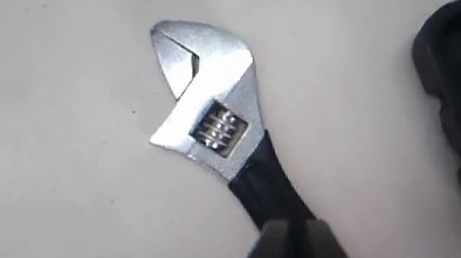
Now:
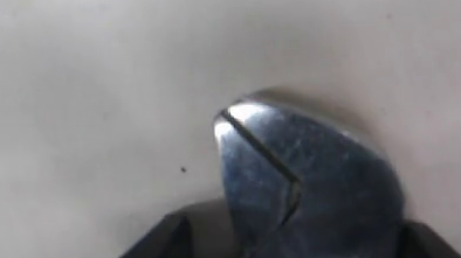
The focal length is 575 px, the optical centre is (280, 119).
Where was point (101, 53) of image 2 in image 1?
[81, 51]
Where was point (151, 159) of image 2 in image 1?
[110, 107]
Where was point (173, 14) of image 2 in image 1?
[120, 28]
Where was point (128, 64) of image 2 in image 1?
[96, 56]
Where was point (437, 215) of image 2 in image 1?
[275, 126]
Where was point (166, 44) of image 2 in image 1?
[117, 44]
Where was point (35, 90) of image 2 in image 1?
[44, 74]
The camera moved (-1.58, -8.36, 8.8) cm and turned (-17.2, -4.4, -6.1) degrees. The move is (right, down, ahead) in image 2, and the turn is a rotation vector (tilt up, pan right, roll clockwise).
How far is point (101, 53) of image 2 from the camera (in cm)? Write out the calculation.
Same point in image 1: (81, 51)
Lens distortion: small
Corrected for the turn = (81, 51) rotated by (17.2, 4.4, 6.1) degrees = (132, -153)
Disparity in y = -153 − 53 = -206 px
Pixels from centre = -153 − 119 = -272 px
Depth = (focal length × move down − pixels from centre × move ahead) / disparity = (575 × (-8.36) − (-272) × 8.8) / (-206) = (-4807 − (-2393.6)) / (-206) = -2413.4 / (-206) = 11.7 cm
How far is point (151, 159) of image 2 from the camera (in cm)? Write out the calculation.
Same point in image 1: (110, 107)
Lens distortion: small
Corrected for the turn = (110, 107) rotated by (17.2, 4.4, 6.1) degrees = (161, -87)
Disparity in y = -87 − 159 = -246 px
Pixels from centre = -87 − 119 = -206 px
Depth = (focal length × move down − pixels from centre × move ahead) / disparity = (575 × (-8.36) − (-206) × 8.8) / (-246) = (-4807 − (-1812.8)) / (-246) = -2994.2 / (-246) = 12.2 cm
